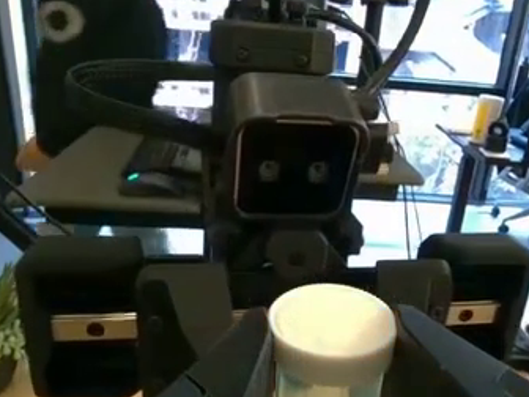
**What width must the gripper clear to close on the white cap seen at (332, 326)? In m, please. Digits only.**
0.023

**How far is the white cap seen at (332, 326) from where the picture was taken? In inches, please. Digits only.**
3.7

